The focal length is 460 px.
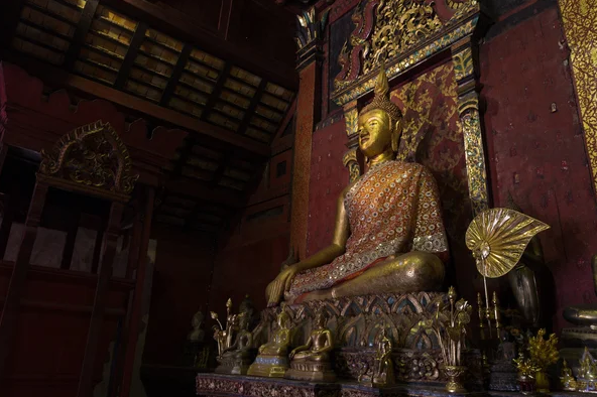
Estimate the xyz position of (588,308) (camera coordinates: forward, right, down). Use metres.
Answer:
(2.05, 1.30, 0.50)

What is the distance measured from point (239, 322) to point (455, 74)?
2435mm

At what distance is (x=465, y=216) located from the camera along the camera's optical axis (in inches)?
126

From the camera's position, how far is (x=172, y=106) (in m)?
5.43

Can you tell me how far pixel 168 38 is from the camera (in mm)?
4988

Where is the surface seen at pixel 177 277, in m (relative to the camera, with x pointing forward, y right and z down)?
(5.76, -1.52, 1.00)

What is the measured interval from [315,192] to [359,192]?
1.23 m

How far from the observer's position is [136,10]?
4.64 metres

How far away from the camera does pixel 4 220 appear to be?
14.5ft

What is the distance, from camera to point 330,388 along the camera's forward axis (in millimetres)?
1995

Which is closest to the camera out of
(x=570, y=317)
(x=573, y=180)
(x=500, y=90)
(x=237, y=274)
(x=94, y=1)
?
(x=570, y=317)

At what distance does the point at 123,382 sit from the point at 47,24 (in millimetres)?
3496

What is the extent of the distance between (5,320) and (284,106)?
12.8ft

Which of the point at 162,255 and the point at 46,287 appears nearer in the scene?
the point at 46,287

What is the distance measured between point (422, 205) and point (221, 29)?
11.0 ft

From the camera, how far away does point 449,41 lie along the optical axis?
3539mm

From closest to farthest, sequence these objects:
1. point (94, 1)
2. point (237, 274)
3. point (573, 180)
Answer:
point (573, 180) < point (94, 1) < point (237, 274)

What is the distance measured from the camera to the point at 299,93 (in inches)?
211

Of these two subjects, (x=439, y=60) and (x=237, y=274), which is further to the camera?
(x=237, y=274)

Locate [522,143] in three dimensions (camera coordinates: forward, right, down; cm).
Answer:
(298, 147, -36)

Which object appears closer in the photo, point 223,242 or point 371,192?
point 371,192

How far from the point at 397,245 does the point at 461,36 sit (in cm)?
176

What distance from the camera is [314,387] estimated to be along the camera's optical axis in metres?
1.96
